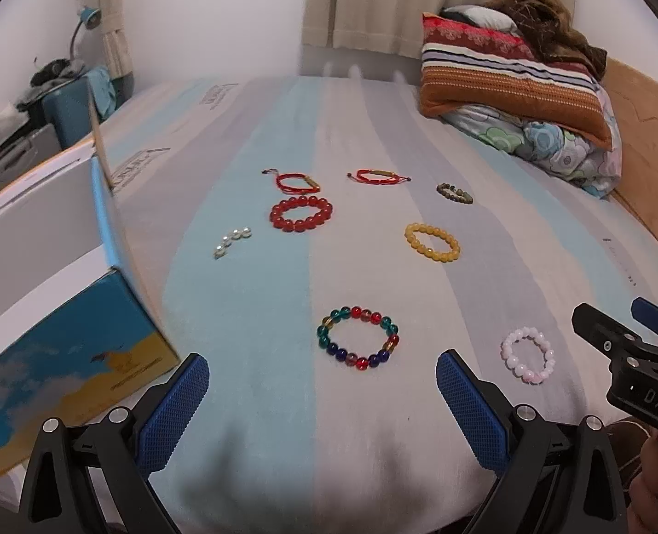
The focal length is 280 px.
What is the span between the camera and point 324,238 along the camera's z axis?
1.011 ft

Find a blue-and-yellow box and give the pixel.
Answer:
(61, 368)

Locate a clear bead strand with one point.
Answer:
(245,232)

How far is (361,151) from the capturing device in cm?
48.7

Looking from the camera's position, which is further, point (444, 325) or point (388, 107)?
point (388, 107)

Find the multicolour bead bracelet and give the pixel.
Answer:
(359, 338)

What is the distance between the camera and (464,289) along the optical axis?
0.271 metres

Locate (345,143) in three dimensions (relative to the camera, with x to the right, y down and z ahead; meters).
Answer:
(0.033, -0.239, 0.511)

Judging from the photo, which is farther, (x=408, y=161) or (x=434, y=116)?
(x=434, y=116)

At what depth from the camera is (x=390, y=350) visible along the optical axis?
0.708 feet

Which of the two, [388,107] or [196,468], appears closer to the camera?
[196,468]

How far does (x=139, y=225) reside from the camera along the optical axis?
300 mm

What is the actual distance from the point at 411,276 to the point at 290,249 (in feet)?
0.418

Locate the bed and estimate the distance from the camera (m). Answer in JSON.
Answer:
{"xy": [277, 483], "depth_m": 0.138}

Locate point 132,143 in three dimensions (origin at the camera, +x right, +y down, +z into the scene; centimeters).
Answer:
(-49.8, -32.5, 54.5)

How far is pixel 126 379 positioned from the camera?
0.158m

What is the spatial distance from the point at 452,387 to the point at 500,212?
40.8cm

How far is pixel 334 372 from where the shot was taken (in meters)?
0.201

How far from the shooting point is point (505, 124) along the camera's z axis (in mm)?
683

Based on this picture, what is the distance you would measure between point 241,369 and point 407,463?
0.139m
